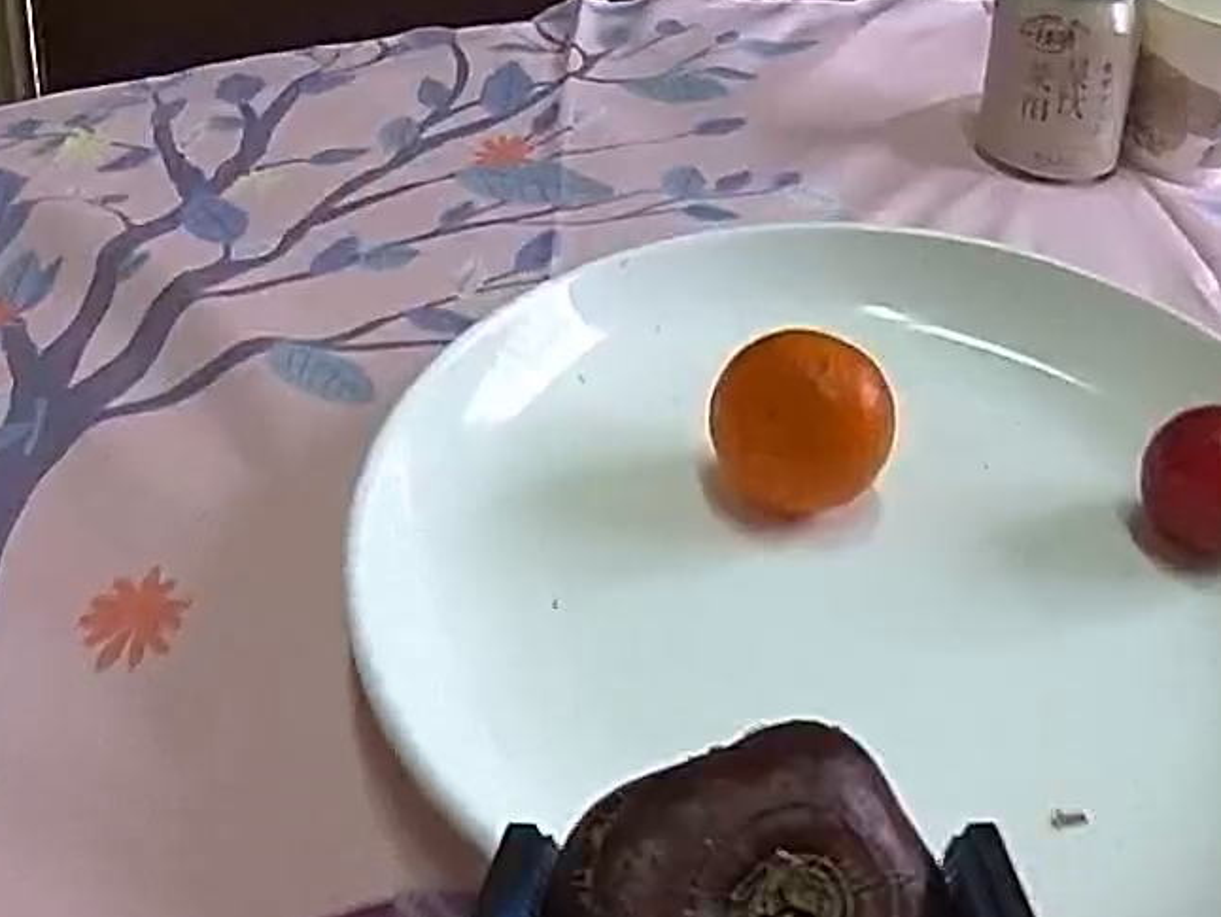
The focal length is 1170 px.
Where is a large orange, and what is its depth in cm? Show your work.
Position in the image: (800, 407)
Opposite edges: (779, 331), (824, 511)
Size in the image = √((824 − 779)² + (511 − 331)²) = 186 px
True size ≈ 4.5 cm
Distance from the camera = focal length × true size ÷ size in the image = 1170 × 4.5 ÷ 186 = 28.3 cm
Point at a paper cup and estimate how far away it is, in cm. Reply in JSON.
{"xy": [1210, 38], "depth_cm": 42.8}
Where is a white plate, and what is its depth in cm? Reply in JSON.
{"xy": [1189, 757], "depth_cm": 24.7}
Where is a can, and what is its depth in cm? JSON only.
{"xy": [1063, 48], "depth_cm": 43.3}
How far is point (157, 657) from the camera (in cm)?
26.1
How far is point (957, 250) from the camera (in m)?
0.35
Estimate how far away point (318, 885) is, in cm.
22.1
